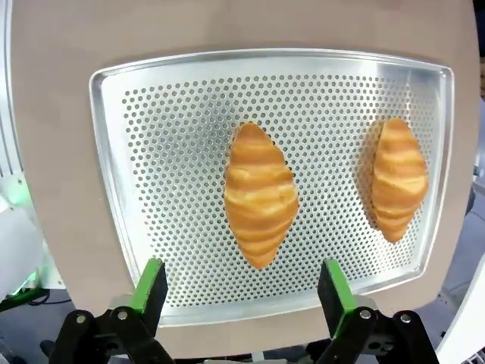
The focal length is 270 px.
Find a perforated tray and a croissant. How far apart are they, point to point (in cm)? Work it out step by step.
Perforated tray: at (169, 113), depth ≈ 24.1 cm
Croissant: at (260, 191), depth ≈ 23.0 cm
Gap in the image plane ≈ 10.9 cm
Depth gap = 24.1 − 23.0 = 1.1 cm
Distance = √(gap in the image plane² + depth gap²) = √(10.9² + 1.1²) = 11.0 cm
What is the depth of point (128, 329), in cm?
7.8
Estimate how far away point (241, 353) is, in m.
0.37
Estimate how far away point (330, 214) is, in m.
0.30
